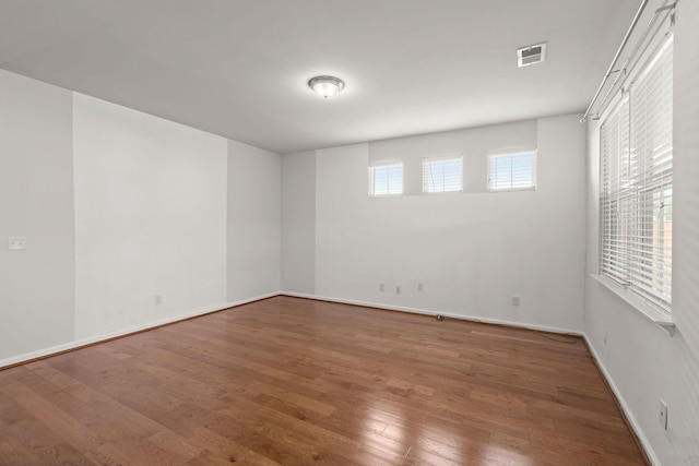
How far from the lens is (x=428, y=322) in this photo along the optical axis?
4336 mm

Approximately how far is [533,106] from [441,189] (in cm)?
153

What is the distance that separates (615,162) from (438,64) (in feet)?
5.67

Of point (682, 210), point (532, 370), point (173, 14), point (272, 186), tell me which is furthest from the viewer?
point (272, 186)

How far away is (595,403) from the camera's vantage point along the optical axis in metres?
2.31

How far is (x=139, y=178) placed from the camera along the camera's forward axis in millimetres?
3920

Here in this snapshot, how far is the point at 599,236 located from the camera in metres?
3.14

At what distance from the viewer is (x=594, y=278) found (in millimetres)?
3139

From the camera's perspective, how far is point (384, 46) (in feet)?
8.04

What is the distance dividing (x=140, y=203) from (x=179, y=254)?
85 centimetres

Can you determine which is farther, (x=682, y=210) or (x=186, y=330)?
(x=186, y=330)

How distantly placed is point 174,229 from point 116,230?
0.72m

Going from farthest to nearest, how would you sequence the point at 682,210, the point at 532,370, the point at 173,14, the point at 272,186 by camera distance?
1. the point at 272,186
2. the point at 532,370
3. the point at 173,14
4. the point at 682,210

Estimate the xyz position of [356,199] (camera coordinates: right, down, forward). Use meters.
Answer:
(0.12, -0.58, 5.35)

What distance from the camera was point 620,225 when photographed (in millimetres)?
2539

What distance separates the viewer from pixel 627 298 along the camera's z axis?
212cm

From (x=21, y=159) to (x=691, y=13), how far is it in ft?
16.0

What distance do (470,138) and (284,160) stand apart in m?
3.44

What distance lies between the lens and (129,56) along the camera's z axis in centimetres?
260

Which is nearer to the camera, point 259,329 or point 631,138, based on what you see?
point 631,138

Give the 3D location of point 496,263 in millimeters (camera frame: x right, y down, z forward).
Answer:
(1997, 416, 4262)

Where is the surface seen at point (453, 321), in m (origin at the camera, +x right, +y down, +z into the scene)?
(1.46, 1.23, 4.38)
